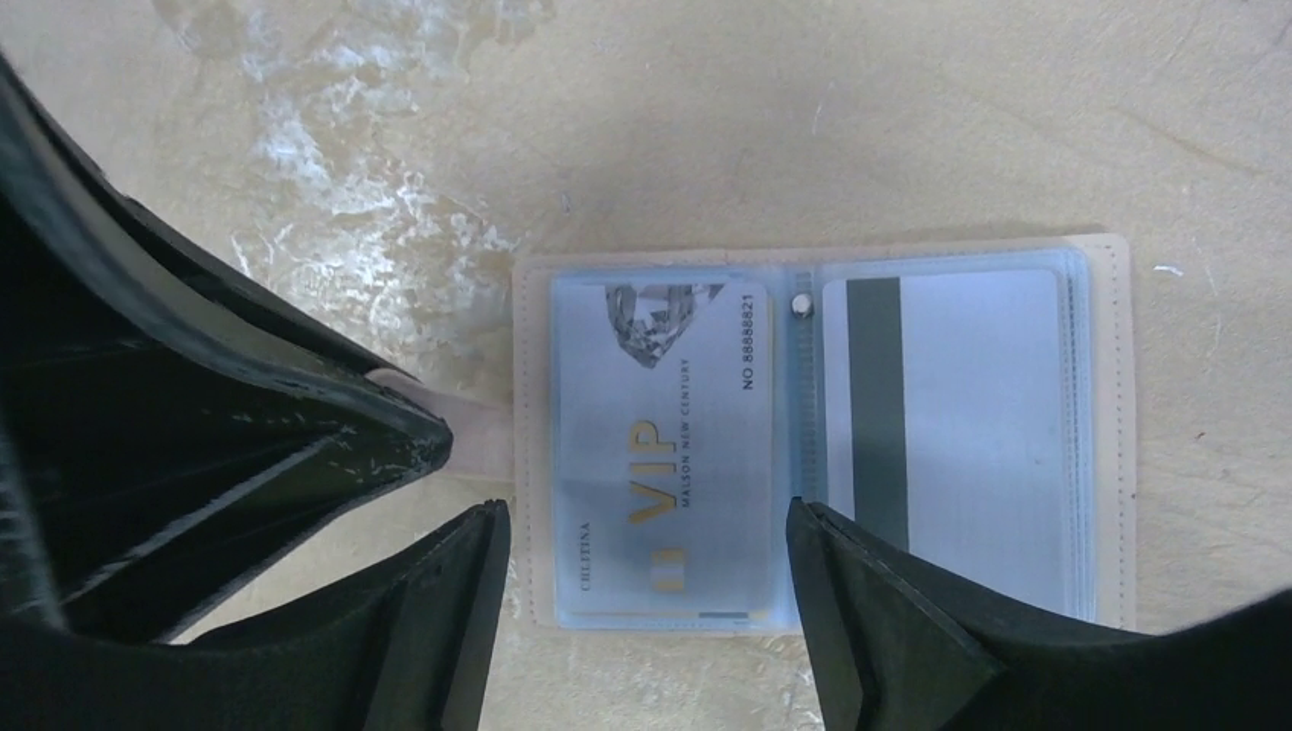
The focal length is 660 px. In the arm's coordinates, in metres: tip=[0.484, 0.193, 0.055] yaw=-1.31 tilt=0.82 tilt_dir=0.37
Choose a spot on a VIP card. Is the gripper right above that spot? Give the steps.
VIP card: pixel (661, 456)
Where the gripper would land: (667, 468)
Error right in the image ≈ -0.001 m
Error up in the image ≈ 0.003 m
Image right, in the arm's axes = (cos(yaw), sin(yaw)) = (cos(-1.31), sin(-1.31)) = (0.258, -0.966)
Image up, in the arm's axes = (-sin(yaw), cos(yaw)) = (0.966, 0.258)
Move = error right × image right + error up × image up = -0.001 × (0.258, -0.966) + 0.003 × (0.966, 0.258) = (0.003, 0.002) m
New position = tip + move = (0.484, 0.193) + (0.003, 0.002) = (0.487, 0.195) m
Length of the move = √(0.003² + 0.002²) = 0.004 m
Lined up (within 0.02 m)? 0.004 < 0.02, so yes
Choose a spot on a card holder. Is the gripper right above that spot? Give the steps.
Card holder: pixel (1111, 442)
Where the gripper would land: (667, 468)
Error right in the image ≈ 0.118 m
Error up in the image ≈ 0.008 m
Image right, in the arm's axes = (cos(yaw), sin(yaw)) = (cos(-1.31), sin(-1.31)) = (0.258, -0.966)
Image up, in the arm's axes = (-sin(yaw), cos(yaw)) = (0.966, 0.258)
Move = error right × image right + error up × image up = 0.118 × (0.258, -0.966) + 0.008 × (0.966, 0.258) = (0.038, -0.112) m
New position = tip + move = (0.484, 0.193) + (0.038, -0.112) = (0.522, 0.081) m
Length of the move = √(0.038² + (-0.112)²) = 0.118 m
Lined up (within 0.02 m)? 0.118 ≥ 0.02, so no
